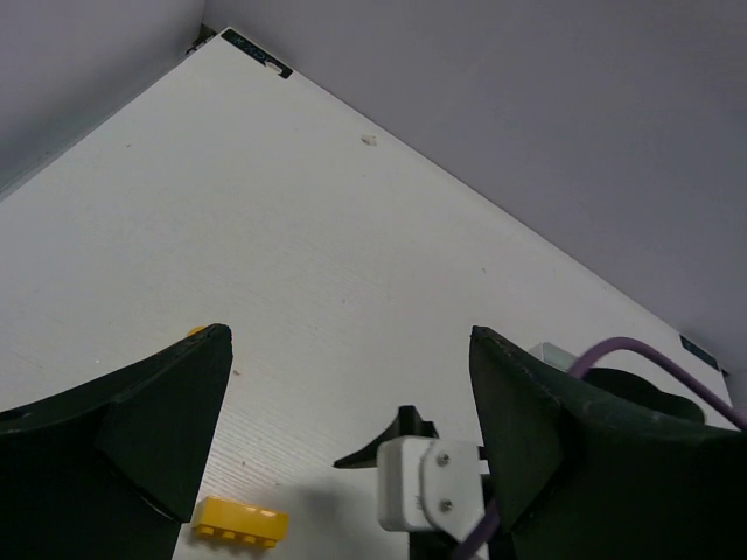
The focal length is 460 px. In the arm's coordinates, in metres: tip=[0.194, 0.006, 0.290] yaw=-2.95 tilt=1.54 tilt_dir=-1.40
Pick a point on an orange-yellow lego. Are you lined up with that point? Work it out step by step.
Orange-yellow lego: at (245, 524)
Going straight down, the gripper lands at: (171, 499)
Gap right in the image: about 0.052 m
Gap up in the image: about -0.017 m
Image right, in the arm's axes = (cos(yaw), sin(yaw)) = (cos(-2.95), sin(-2.95)) = (-0.982, -0.190)
Image up, in the arm's axes = (-sin(yaw), cos(yaw)) = (0.190, -0.982)
Move = gap right * image right + gap up * image up = 0.052 * (-0.982, -0.190) + (-0.017) * (0.190, -0.982) = (-0.054, 0.007) m
Goal = tip + move = (0.194, 0.006) + (-0.054, 0.007) = (0.140, 0.013) m
Length of the move = sqrt((-0.054)^2 + 0.007^2) = 0.054 m
Lined up (within 0.02 m)? 0.054 >= 0.02, so no
